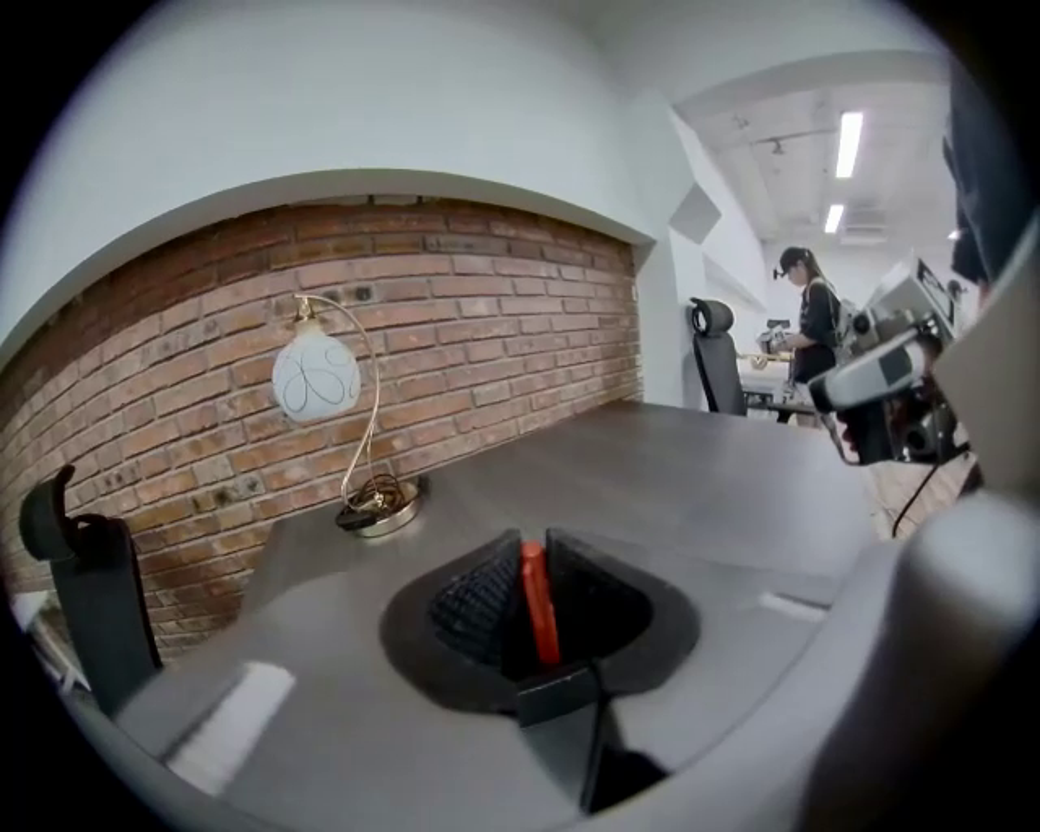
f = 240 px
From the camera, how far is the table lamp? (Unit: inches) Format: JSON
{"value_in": 10.2}
